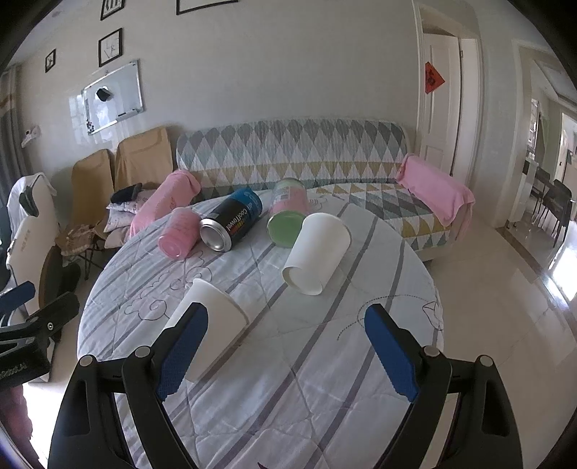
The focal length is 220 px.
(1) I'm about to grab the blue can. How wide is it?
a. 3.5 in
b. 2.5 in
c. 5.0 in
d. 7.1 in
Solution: b.
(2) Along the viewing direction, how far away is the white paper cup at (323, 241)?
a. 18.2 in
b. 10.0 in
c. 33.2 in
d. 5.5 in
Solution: b.
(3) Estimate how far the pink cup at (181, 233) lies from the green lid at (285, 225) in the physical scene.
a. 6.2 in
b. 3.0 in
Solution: a.
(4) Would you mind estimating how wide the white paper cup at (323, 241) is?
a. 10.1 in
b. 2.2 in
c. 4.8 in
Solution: b.
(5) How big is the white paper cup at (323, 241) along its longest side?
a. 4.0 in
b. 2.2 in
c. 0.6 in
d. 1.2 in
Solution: a.
